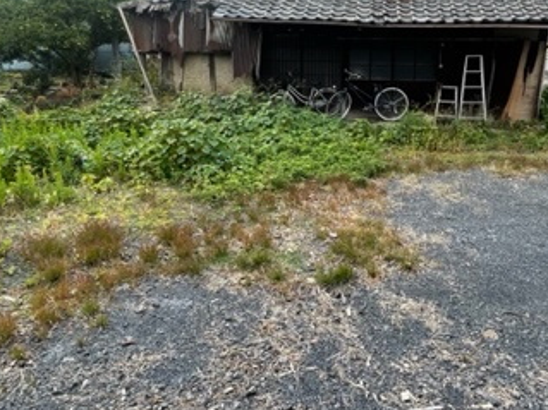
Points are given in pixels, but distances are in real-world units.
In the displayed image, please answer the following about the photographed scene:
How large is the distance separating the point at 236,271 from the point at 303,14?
20.3 feet

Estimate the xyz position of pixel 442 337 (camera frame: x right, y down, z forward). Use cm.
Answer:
(104, 79, 271)

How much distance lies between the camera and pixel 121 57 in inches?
601

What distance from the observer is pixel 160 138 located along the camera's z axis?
19.4 ft

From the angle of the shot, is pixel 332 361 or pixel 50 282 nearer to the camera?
pixel 332 361

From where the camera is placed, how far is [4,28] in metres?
11.9

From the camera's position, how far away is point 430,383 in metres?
2.39

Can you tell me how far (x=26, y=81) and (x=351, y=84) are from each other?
368 inches

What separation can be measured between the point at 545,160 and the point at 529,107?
9.03ft

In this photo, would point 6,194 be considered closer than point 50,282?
No

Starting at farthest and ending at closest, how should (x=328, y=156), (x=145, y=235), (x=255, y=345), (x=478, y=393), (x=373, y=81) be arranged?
(x=373, y=81)
(x=328, y=156)
(x=145, y=235)
(x=255, y=345)
(x=478, y=393)

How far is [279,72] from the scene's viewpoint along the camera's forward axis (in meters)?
9.50

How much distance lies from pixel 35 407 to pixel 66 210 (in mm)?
2662

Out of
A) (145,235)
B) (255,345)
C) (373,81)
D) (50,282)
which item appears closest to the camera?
(255,345)

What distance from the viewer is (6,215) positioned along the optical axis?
4.73 meters

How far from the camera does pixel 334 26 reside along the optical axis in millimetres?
8690

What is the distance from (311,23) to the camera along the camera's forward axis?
8.11m

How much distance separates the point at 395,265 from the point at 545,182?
3136 millimetres

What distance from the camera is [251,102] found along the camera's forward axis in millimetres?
8661

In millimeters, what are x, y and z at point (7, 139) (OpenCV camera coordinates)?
(-3461, -935, 6316)

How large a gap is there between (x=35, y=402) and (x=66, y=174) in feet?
12.1

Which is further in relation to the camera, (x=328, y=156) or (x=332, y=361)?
(x=328, y=156)

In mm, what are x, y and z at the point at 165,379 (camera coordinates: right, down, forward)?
(-543, 897, 2595)
